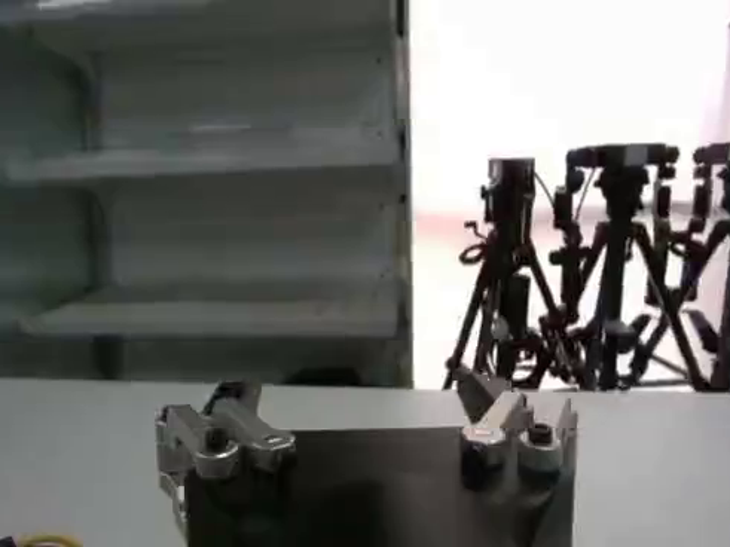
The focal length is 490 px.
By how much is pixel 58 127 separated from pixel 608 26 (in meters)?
1.582

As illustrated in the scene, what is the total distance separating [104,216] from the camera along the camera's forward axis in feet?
4.812

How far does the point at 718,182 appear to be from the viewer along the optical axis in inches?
49.88

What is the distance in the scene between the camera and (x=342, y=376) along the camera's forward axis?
1.406m

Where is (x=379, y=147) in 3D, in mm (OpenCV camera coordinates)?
(29, -255, 1009)

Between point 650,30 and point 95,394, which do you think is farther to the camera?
point 650,30

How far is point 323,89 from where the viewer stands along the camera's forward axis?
4.524 feet

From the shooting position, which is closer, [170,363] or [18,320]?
[18,320]

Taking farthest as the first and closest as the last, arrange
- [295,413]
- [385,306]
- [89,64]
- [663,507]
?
[89,64] → [385,306] → [295,413] → [663,507]

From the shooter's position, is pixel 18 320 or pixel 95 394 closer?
pixel 95 394

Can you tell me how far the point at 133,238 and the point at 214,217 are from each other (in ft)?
0.897

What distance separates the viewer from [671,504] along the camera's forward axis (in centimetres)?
37.3

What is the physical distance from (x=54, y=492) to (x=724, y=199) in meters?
1.379

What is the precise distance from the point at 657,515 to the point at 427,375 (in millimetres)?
1239

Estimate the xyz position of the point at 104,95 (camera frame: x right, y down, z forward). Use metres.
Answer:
(-0.772, -0.525, 1.436)

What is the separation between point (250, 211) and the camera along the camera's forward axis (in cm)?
142.5

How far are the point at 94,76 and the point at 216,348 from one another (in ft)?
2.876

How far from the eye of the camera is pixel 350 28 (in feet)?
4.150

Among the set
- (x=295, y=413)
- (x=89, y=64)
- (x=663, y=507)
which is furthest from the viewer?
(x=89, y=64)

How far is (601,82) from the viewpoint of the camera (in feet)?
4.870

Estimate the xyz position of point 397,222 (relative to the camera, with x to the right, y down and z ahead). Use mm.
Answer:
(90, -143, 1390)

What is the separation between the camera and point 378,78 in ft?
4.472

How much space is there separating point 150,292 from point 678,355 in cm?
150.8
